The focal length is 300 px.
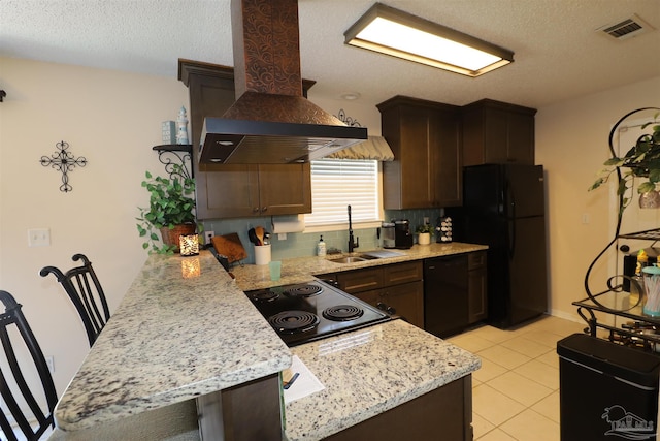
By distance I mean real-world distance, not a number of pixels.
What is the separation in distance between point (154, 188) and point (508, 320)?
3650 millimetres

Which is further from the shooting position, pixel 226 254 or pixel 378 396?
pixel 226 254

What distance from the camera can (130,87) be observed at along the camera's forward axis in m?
2.39

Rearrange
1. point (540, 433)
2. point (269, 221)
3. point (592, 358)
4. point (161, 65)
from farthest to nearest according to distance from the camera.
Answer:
point (269, 221), point (161, 65), point (540, 433), point (592, 358)

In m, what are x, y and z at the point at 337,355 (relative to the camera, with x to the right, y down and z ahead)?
(0.03, 0.47, 1.05)

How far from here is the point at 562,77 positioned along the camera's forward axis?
2.79 metres

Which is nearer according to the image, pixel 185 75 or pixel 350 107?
pixel 185 75

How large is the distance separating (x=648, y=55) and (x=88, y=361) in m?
3.84

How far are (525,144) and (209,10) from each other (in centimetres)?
373

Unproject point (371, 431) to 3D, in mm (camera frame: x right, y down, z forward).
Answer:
(115, 579, 833)

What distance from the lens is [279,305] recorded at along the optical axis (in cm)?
165

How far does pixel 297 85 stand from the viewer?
1.51m

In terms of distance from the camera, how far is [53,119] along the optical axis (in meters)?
2.18

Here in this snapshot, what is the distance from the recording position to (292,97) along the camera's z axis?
148cm

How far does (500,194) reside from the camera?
3236mm

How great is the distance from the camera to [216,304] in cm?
99

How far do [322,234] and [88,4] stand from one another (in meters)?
2.39

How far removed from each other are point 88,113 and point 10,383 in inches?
78.4

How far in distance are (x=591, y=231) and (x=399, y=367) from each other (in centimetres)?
363

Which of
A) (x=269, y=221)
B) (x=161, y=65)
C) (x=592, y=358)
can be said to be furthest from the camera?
(x=269, y=221)

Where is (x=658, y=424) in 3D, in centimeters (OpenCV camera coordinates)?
(126, 78, 116)

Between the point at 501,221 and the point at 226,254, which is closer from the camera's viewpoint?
the point at 226,254

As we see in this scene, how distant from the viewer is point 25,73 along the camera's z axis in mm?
2105
